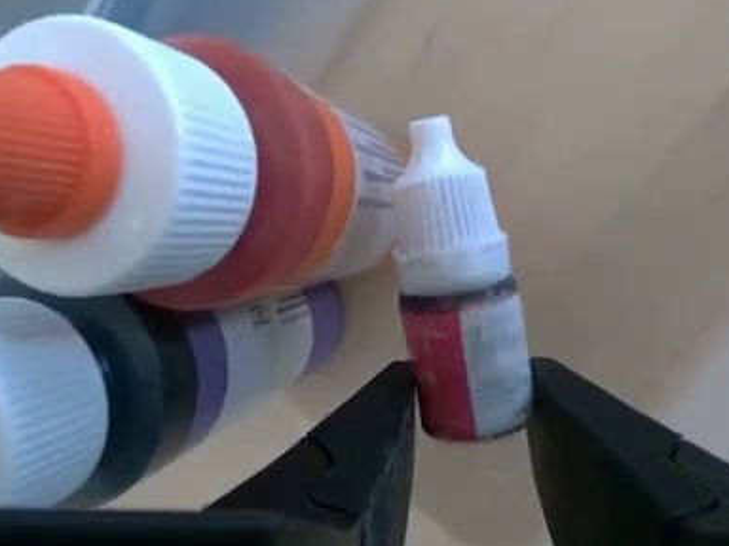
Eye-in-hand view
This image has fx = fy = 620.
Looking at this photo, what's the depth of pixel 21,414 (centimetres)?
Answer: 7.7 centimeters.
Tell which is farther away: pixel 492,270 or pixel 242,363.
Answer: Pixel 242,363.
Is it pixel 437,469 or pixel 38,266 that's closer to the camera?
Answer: Pixel 38,266.
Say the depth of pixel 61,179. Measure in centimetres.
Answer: 7.0 centimeters.
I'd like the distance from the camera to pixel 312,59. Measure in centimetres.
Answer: 15.0 centimeters.
